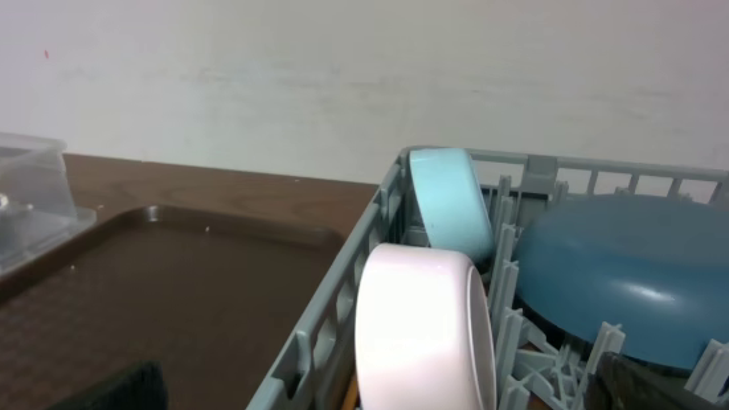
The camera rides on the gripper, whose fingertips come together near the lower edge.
The light blue bowl at (449, 196) lies roughly 257 mm from the fingertips.
I need to move sideways to line up with the white bowl at (425, 355), and the move is 23 mm to the right.
The approach depth from the fingertips to the white bowl at (425, 355) is about 76 mm.
In the left-right direction, the dark blue plate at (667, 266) is displaced from the claw by 178 mm to the right.
The gripper's remaining advance to be level with the dark blue plate is 155 mm.
